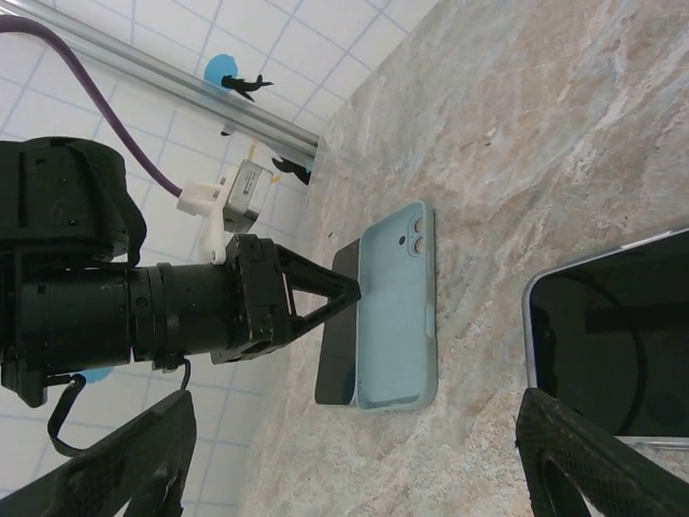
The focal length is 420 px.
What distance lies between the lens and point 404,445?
10.37 inches

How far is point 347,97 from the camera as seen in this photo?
599 mm

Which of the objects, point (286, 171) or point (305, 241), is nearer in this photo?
point (305, 241)

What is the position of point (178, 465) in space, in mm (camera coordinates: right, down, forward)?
(-35, 43, 86)

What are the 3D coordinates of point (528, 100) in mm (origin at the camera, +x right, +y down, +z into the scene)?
(113, -100, 263)

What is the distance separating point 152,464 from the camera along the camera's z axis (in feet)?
0.249

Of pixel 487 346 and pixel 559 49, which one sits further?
pixel 559 49

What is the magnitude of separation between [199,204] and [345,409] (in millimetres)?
193

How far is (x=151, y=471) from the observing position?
7.6cm

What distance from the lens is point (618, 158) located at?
197 mm

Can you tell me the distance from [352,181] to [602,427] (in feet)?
1.192

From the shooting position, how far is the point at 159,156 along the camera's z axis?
58.6 centimetres

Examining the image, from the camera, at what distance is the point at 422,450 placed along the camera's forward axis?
248 millimetres

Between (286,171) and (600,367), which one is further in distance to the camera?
(286,171)

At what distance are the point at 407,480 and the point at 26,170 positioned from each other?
27.0 cm

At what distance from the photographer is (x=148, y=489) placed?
0.261 feet

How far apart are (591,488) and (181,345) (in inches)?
8.62
